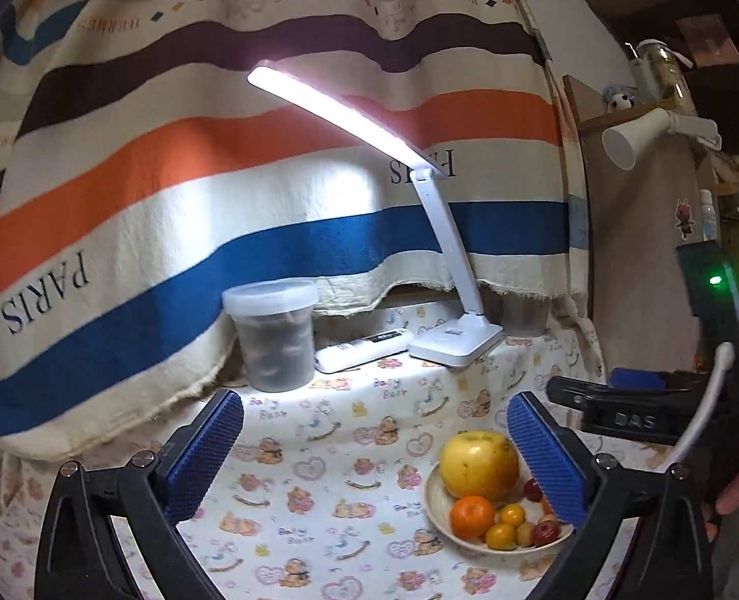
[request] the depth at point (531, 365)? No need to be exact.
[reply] 39 cm
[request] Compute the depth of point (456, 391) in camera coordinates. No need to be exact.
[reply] 36 cm
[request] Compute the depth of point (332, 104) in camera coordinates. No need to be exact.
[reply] 20 cm
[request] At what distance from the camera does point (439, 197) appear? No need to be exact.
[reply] 31 cm
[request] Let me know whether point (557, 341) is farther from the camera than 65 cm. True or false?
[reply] False
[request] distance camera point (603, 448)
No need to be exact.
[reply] 33 cm
